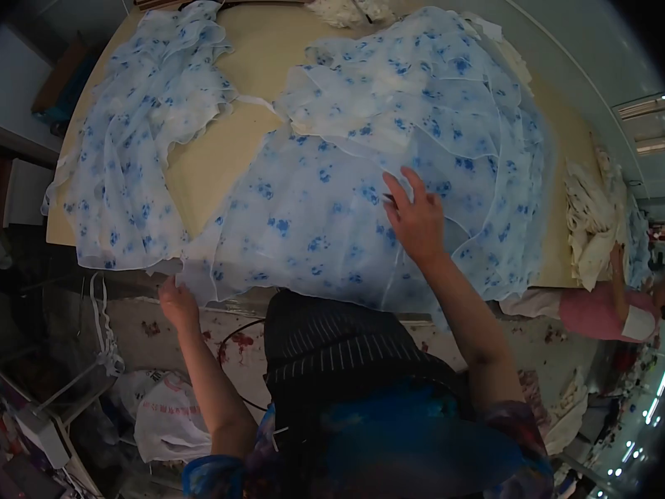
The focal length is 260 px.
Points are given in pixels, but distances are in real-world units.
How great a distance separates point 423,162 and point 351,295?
0.35m

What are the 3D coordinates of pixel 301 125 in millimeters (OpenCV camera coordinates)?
(-65, -275, 518)

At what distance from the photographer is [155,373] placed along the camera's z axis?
3.513ft

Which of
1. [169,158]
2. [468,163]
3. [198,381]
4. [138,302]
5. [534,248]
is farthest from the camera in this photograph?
[138,302]

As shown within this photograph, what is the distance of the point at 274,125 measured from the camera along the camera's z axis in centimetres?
57.1

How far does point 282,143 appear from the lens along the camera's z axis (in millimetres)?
539

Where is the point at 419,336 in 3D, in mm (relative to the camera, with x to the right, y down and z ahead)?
(516, 505, 1376)

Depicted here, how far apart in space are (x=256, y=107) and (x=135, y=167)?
0.34m

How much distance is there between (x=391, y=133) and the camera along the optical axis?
0.45 m

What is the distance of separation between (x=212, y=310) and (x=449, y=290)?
1185 mm

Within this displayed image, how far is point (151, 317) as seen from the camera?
112.1 cm

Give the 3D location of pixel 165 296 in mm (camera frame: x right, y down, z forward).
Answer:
(-329, 91, 422)

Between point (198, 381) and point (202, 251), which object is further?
point (202, 251)

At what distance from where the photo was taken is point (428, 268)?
39.6 centimetres

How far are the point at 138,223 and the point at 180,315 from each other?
0.932 feet

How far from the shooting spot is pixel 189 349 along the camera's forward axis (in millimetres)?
376

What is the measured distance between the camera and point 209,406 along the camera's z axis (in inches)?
13.24

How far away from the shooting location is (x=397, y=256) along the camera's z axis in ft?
1.68

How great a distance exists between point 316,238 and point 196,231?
0.27 metres

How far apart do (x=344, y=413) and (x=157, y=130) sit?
69.6 centimetres

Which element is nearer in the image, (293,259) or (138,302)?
(293,259)

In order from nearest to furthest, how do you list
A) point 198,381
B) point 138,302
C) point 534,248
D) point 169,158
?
point 198,381 < point 169,158 < point 534,248 < point 138,302
